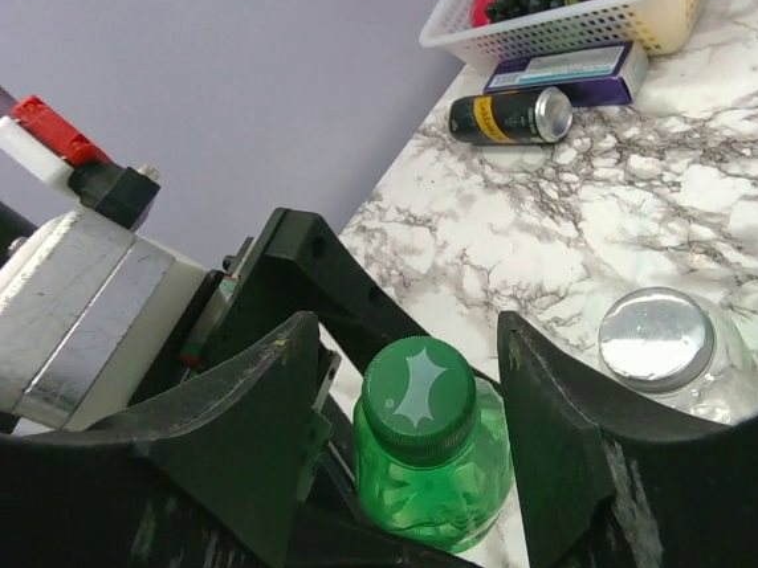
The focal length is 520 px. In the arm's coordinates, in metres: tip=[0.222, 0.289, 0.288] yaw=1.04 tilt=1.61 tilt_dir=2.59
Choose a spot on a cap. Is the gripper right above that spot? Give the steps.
Cap: at (419, 387)
Going straight down, the gripper lands at: (692, 532)
Gap right in the image ≈ 0.005 m (measured in the arm's xy plane; from this camera angle, the point appears left of the landing spot)
Gap up in the image ≈ -0.021 m (measured in the arm's xy plane; from this camera angle, the point appears above the landing spot)
Image right, in the arm's axes = (cos(yaw), sin(yaw)) = (cos(1.04), sin(1.04)) = (0.506, 0.862)
Image up, in the arm's axes = (-sin(yaw), cos(yaw)) = (-0.862, 0.506)
Move = gap right * image right + gap up * image up = 0.005 * (0.506, 0.862) + (-0.021) * (-0.862, 0.506) = (0.021, -0.006) m
New position = tip + move = (0.222, 0.289) + (0.021, -0.006) = (0.243, 0.283) m
Distance to move = sqrt(0.021^2 + (-0.006)^2) = 0.022 m
Lined up (within 0.02 m)? 0.022 >= 0.02, so no
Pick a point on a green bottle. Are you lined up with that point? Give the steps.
Green bottle: at (433, 462)
Going straight down, the gripper lands at: (692, 532)
Gap right in the image ≈ -0.002 m
Gap up in the image ≈ -0.035 m (measured in the arm's xy plane; from this camera angle, the point appears above the landing spot)
Image right, in the arm's axes = (cos(yaw), sin(yaw)) = (cos(1.04), sin(1.04)) = (0.506, 0.862)
Image up, in the arm's axes = (-sin(yaw), cos(yaw)) = (-0.862, 0.506)
Move = gap right * image right + gap up * image up = -0.002 * (0.506, 0.862) + (-0.035) * (-0.862, 0.506) = (0.029, -0.019) m
New position = tip + move = (0.222, 0.289) + (0.029, -0.019) = (0.251, 0.270) m
Distance to move = sqrt(0.029^2 + (-0.019)^2) = 0.035 m
Lined up (within 0.02 m)? 0.035 >= 0.02, so no
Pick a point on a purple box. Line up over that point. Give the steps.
Purple box: at (604, 74)
Going straight down, the gripper lands at: (692, 532)
Gap right in the image ≈ 0.065 m (measured in the arm's xy plane; from this camera angle, the point appears left of the landing spot)
Gap up in the image ≈ 0.389 m
Image right, in the arm's axes = (cos(yaw), sin(yaw)) = (cos(1.04), sin(1.04)) = (0.506, 0.862)
Image up, in the arm's axes = (-sin(yaw), cos(yaw)) = (-0.862, 0.506)
Move = gap right * image right + gap up * image up = 0.065 * (0.506, 0.862) + 0.389 * (-0.862, 0.506) = (-0.302, 0.253) m
New position = tip + move = (0.222, 0.289) + (-0.302, 0.253) = (-0.080, 0.542) m
Distance to move = sqrt((-0.302)^2 + 0.253^2) = 0.394 m
Lined up to begin with (within 0.02 m)? 0.394 >= 0.02, so no
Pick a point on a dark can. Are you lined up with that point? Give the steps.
Dark can: at (534, 115)
Going straight down, the gripper lands at: (692, 532)
Gap right in the image ≈ -0.010 m
Gap up in the image ≈ 0.377 m
Image right, in the arm's axes = (cos(yaw), sin(yaw)) = (cos(1.04), sin(1.04)) = (0.506, 0.862)
Image up, in the arm's axes = (-sin(yaw), cos(yaw)) = (-0.862, 0.506)
Move = gap right * image right + gap up * image up = -0.010 * (0.506, 0.862) + 0.377 * (-0.862, 0.506) = (-0.330, 0.182) m
New position = tip + move = (0.222, 0.289) + (-0.330, 0.182) = (-0.108, 0.471) m
Distance to move = sqrt((-0.330)^2 + 0.182^2) = 0.377 m
Lined up (within 0.02 m)? 0.377 >= 0.02, so no
